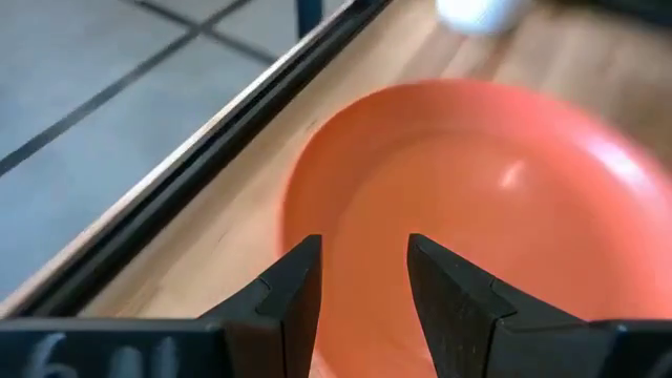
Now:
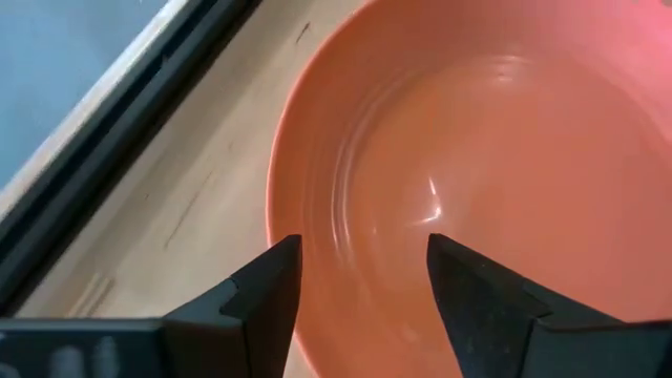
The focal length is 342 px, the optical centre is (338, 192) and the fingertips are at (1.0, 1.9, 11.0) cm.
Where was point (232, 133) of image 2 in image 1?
[256, 189]
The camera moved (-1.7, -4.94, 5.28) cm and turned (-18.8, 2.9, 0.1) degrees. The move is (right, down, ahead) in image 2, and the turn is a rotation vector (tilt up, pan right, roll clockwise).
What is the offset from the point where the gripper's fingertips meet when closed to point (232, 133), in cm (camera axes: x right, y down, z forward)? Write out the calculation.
In image 1: (256, 189)
Lens distortion: small
With the camera's turn undone = (256, 189) rotated by (18.8, -2.9, -0.1) degrees = (232, 71)
Disparity in y = 71 - 133 = -62 px
Pixels from centre = 71 - 192 = -121 px
Depth = (focal length * move down - pixels from centre * move ahead) / disparity = (342 * (-4.94) - (-121) * 5.28) / (-62) = (-1689.48 - (-638.88)) / (-62) = -1050.6 / (-62) = 16.9 cm
Right of the camera = (x - centre x) * depth / focal length = (232 - 338) * 16.9 / 342 = -5.2 cm
Down from the camera = (y - centre y) * depth / focal length = (133 - 192) * 16.9 / 342 = -2.9 cm
From the fingertips = (right, down, depth) - fingertips = (-5.2, -2.9, 16.9) - (1.0, 1.9, 11.0) = (-6.2, -4.8, 5.9) cm
Would closing now pinch that exact spot? no
